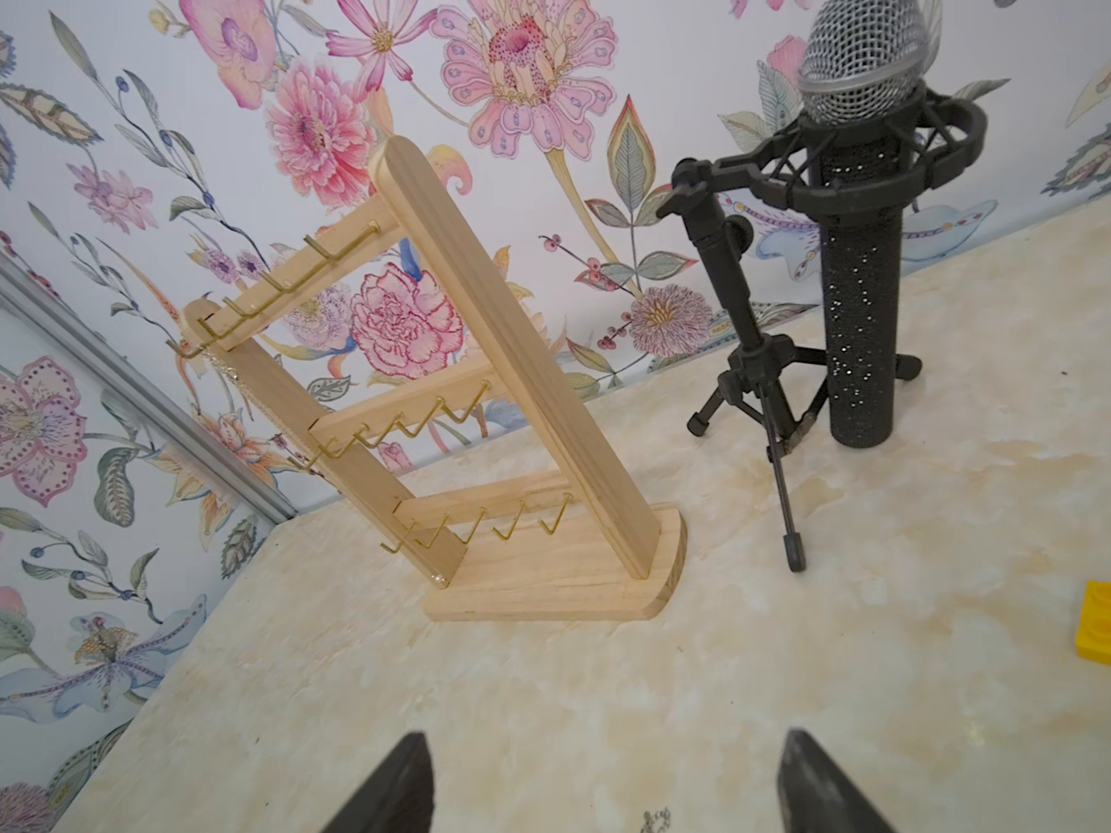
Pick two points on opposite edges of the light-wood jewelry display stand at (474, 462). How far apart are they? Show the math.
True span ≈ 27.5 cm
Edges: (299, 251), (605, 619)
Apparent span = √((605 - 299)² + (619 - 251)²) = 479 px
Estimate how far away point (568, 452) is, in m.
0.313
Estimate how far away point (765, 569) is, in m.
0.343
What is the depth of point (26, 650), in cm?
63.6
